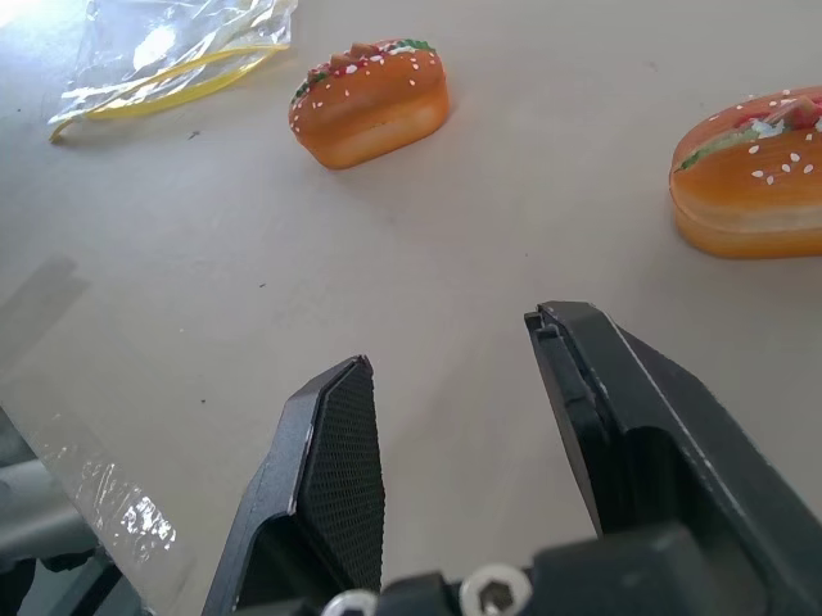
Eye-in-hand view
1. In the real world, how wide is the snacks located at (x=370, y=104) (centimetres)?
4.7 centimetres.
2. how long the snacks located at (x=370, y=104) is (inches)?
2.9 inches.
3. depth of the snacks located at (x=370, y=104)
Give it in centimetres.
21.9 centimetres.
